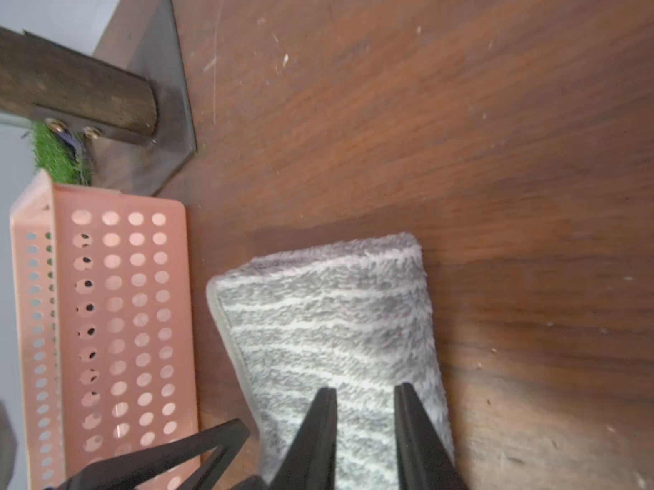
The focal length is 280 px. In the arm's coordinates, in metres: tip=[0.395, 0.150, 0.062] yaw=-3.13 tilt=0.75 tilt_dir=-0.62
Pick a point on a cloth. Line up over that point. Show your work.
Cloth: at (333, 327)
Going straight down, the gripper lands at: (384, 376)
Offset right in the image ≈ -0.025 m
Offset up in the image ≈ 0.014 m
Image right, in the arm's axes = (cos(yaw), sin(yaw)) = (cos(-3.13), sin(-3.13)) = (-1.000, -0.012)
Image up, in the arm's axes = (-sin(yaw), cos(yaw)) = (0.012, -1.000)
Move = offset right · image right + offset up · image up = -0.025 · (-1.000, -0.012) + 0.014 · (0.012, -1.000) = (0.025, -0.014) m
New position = tip + move = (0.395, 0.150) + (0.025, -0.014) = (0.420, 0.136) m
Length of the move = √(0.025² + (-0.014)²) = 0.029 m
Already lined up (within 0.02 m)? 0.029 ≥ 0.02, so no
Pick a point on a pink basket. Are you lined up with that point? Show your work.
Pink basket: at (116, 327)
Going straight down, the gripper lands at: (384, 376)
Offset right in the image ≈ -0.204 m
Offset up in the image ≈ -0.015 m, ignoring height (the point only appears above the landing spot because of the viewpoint)
Image right, in the arm's axes = (cos(yaw), sin(yaw)) = (cos(-3.13), sin(-3.13)) = (-1.000, -0.012)
Image up, in the arm's axes = (-sin(yaw), cos(yaw)) = (0.012, -1.000)
Move = offset right · image right + offset up · image up = -0.204 · (-1.000, -0.012) + (-0.015) · (0.012, -1.000) = (0.204, 0.017) m
New position = tip + move = (0.395, 0.150) + (0.204, 0.017) = (0.599, 0.167) m
Length of the move = √(0.204² + 0.017²) = 0.205 m
Lined up (within 0.02 m)? 0.205 ≥ 0.02, so no
